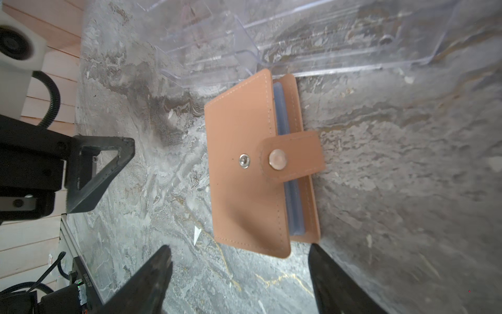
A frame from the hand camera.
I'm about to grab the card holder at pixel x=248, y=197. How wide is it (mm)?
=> The card holder at pixel x=248, y=197 is roughly 82 mm across.
